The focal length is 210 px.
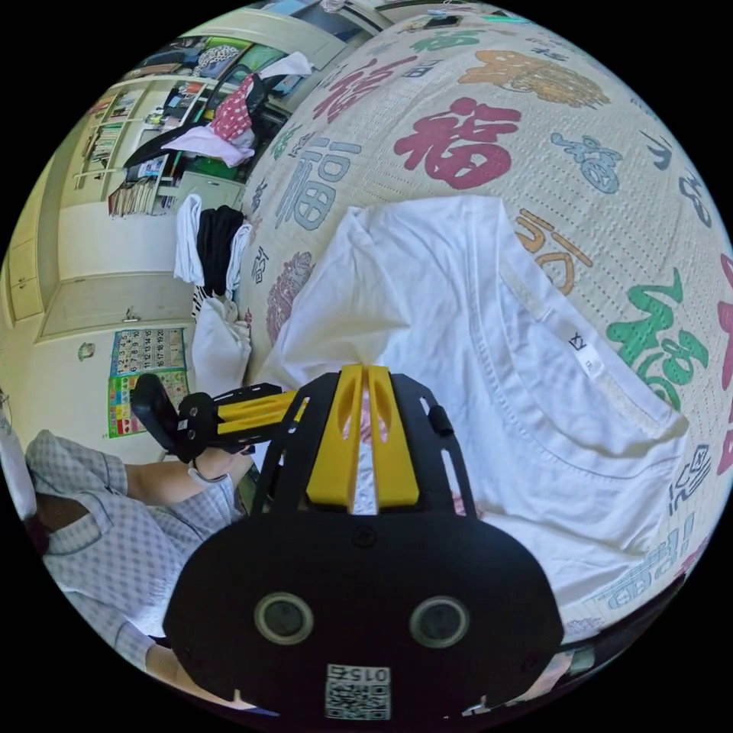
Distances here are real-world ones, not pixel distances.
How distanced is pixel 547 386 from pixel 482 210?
0.113 meters

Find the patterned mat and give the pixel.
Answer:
(473, 145)

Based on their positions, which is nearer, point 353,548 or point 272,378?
point 353,548

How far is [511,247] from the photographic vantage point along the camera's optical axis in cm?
9.5

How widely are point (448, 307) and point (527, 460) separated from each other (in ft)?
0.353

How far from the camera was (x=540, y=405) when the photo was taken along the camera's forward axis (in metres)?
0.096

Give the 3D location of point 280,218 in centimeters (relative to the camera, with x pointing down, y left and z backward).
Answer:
(-21.3, 12.0, -23.7)

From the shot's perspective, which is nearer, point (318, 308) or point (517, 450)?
point (517, 450)

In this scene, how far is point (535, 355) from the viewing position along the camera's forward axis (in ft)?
0.315

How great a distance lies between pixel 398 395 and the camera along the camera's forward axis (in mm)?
95

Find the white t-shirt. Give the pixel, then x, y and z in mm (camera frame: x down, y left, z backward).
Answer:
(458,321), at (-32, -56, -122)

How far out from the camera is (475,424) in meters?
0.122

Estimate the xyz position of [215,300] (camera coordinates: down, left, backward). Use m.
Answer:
(-0.132, 0.276, -0.319)

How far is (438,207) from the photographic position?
11.7cm

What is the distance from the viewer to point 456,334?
0.124 m

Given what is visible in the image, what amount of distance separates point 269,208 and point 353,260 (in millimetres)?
233

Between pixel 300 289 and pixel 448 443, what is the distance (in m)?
0.217

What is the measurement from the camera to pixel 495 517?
4.48 inches
